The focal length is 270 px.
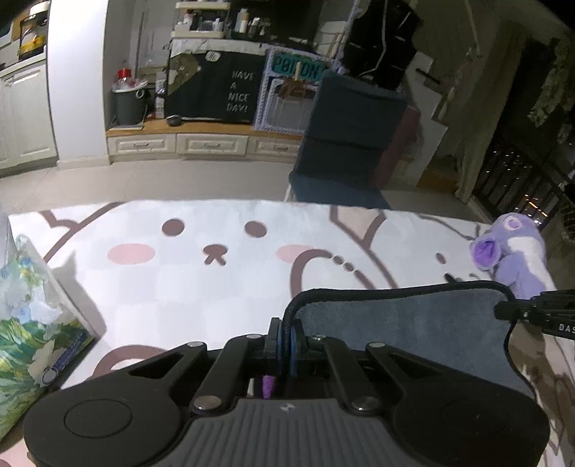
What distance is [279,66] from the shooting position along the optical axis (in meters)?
1.304

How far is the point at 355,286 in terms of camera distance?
263 millimetres

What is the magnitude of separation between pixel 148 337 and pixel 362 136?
38.59 inches

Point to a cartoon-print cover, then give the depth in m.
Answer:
(216, 273), 0.235 m

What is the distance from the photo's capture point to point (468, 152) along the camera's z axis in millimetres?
2166

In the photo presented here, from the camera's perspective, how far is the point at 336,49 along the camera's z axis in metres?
1.275

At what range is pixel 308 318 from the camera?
0.554ft

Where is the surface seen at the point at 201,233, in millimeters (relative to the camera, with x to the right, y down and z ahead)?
(-86, -29, 261)

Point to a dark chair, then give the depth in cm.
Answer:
(345,144), 92.3 cm

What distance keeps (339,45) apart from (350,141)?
3.146 ft

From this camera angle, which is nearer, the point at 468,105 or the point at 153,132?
the point at 153,132

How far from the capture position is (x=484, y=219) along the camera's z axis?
2.213 metres

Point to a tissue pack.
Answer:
(32, 323)

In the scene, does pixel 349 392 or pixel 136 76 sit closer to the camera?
pixel 349 392

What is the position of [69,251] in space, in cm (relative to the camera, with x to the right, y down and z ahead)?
(-21.7, -1.1, 20.4)

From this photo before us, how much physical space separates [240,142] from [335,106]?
102.7 centimetres

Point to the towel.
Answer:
(406,323)

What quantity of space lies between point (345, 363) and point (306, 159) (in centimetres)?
95.5

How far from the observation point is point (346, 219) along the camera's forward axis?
0.333 m

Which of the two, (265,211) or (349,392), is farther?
(265,211)

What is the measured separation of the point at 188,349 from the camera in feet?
0.294
